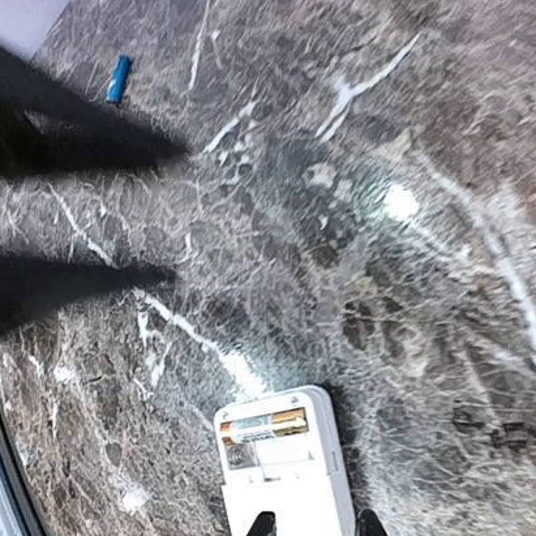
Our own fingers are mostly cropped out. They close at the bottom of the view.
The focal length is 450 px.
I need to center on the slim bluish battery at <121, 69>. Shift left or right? left
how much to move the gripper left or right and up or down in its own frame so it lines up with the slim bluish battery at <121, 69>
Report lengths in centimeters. 15.0 left, then 12.4 up
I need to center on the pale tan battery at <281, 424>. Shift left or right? left
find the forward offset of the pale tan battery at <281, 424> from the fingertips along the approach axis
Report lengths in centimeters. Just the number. 7.4
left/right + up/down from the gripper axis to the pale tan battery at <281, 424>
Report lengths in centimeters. 1.4 left, then 3.2 down
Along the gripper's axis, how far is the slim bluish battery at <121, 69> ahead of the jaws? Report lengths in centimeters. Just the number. 27.8
